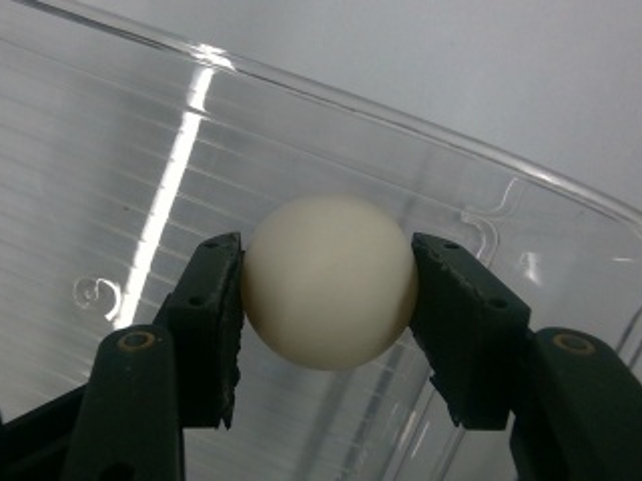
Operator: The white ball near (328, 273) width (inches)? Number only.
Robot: 1.3
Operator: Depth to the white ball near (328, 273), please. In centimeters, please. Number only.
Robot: 7.7
